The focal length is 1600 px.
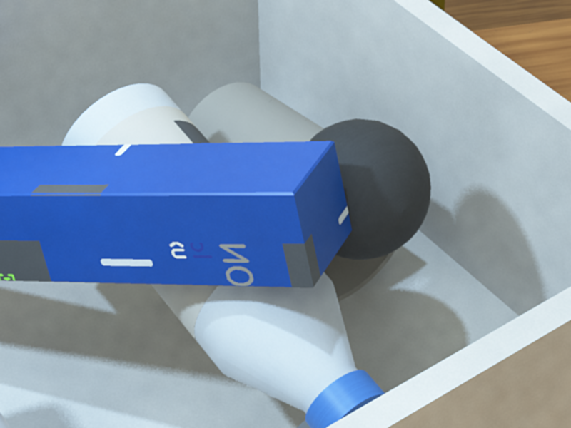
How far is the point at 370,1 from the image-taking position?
707 millimetres

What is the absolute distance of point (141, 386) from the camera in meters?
0.69

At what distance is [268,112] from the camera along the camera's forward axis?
71.8 cm

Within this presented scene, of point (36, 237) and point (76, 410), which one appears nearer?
point (36, 237)

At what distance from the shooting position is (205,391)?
0.68 meters

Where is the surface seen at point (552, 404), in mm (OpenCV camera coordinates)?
(96, 69, 578)

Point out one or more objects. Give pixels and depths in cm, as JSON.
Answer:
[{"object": "ball", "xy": [379, 185], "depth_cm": 61.7}]

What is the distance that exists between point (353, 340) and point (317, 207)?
0.13 m

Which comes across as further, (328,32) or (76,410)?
(328,32)

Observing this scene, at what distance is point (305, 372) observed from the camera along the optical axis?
0.60 meters

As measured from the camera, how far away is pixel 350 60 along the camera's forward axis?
0.74m

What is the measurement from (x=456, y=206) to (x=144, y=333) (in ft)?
0.49

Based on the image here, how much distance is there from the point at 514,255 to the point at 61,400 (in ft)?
0.67

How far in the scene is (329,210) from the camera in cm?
59.7

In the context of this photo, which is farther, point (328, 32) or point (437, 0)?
point (437, 0)

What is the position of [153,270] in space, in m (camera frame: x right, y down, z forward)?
(-0.050, 0.022, 0.608)

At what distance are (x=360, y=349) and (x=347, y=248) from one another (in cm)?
8.4

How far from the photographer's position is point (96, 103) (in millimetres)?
661
